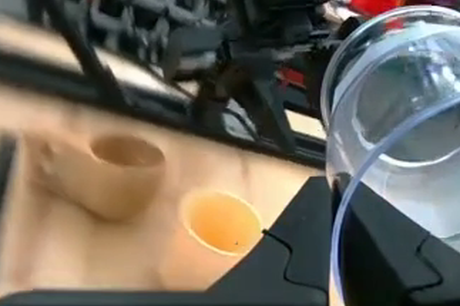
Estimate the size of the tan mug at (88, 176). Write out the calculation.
Real size: about 13.3 cm
Endpoints: (34, 176), (163, 176)
Apparent size = 163 - 34 = 129 px
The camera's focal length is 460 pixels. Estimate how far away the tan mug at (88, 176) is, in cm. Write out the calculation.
Distance = focal length * real size / apparent size = 460 * 13.3 / 129 = 47.4 cm
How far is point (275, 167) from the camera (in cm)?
73.2
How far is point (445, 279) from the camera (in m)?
0.060
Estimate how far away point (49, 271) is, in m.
0.409
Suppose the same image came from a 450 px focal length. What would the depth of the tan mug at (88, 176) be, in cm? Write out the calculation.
Distance = focal length * real size / apparent size = 450 * 13.3 / 129 = 46.4 cm
